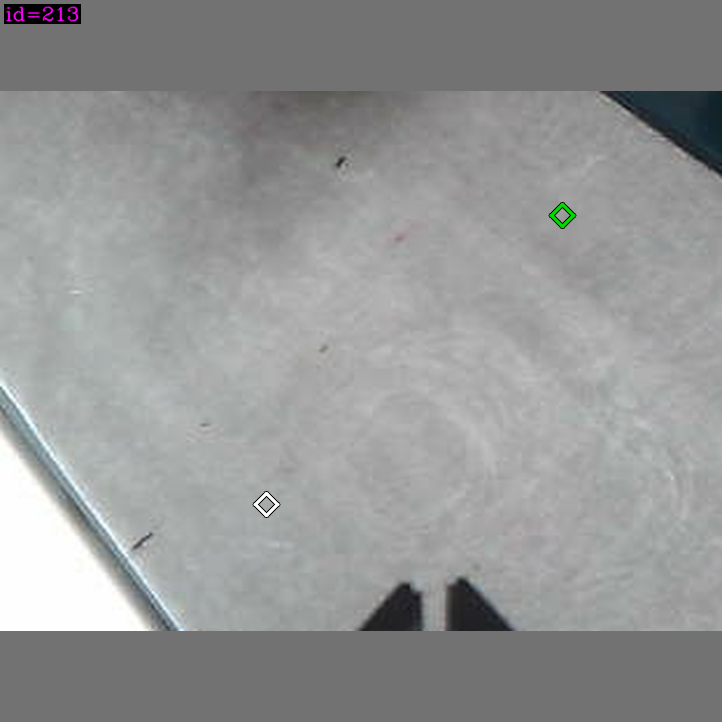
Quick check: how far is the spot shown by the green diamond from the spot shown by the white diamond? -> 14.4 cm.
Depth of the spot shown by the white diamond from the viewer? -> 35.9 cm.
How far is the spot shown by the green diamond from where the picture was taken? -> 36.8 cm.
